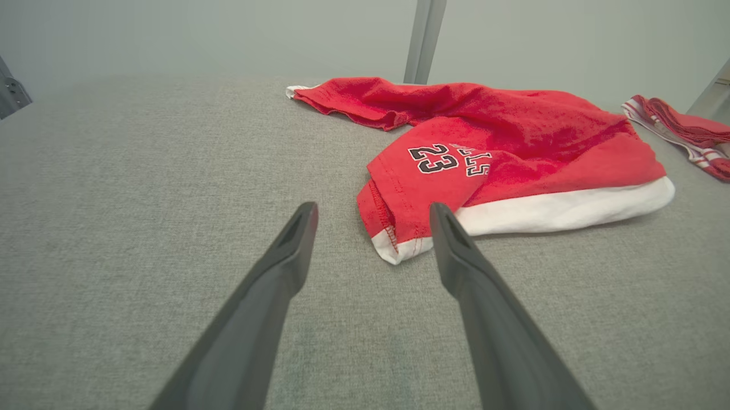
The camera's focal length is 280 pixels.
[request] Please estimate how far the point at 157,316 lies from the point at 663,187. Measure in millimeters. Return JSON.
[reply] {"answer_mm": 357}
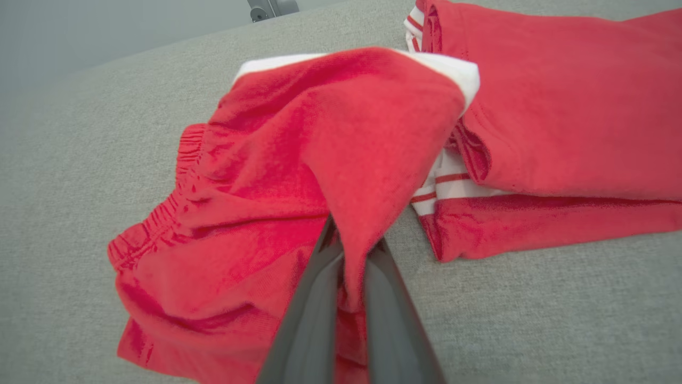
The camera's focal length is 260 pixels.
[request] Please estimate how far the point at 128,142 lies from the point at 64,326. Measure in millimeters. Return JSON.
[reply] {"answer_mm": 144}
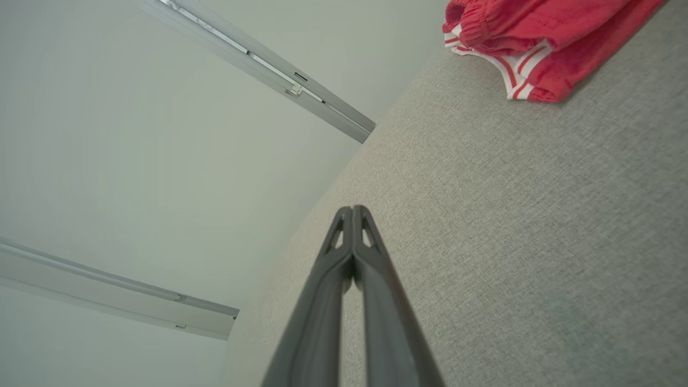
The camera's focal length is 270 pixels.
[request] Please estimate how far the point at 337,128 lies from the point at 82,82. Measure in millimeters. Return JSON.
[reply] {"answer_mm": 587}
